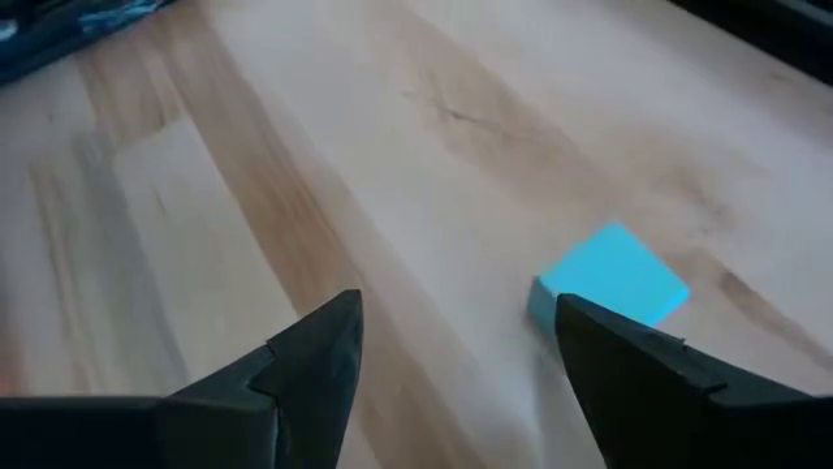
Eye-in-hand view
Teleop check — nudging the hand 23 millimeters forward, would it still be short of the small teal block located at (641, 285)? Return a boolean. False
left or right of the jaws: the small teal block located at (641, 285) Right
